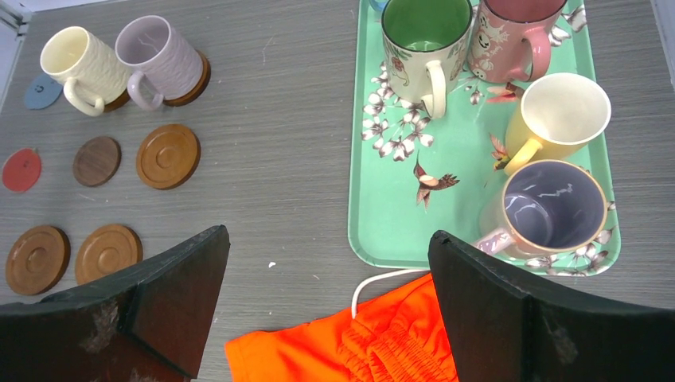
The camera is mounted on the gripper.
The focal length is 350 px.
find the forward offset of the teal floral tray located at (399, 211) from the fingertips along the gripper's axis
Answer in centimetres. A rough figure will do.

19cm in the pointing direction.

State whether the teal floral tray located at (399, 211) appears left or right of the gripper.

Right, as far as I can tell.

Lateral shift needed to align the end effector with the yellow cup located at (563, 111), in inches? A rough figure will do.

Approximately 10in right.

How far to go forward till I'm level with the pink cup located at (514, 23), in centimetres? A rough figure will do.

29cm or so.

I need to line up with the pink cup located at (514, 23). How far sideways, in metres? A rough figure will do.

From here, 0.19m right.

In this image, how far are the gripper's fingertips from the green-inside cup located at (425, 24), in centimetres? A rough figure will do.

41cm in a straight line.

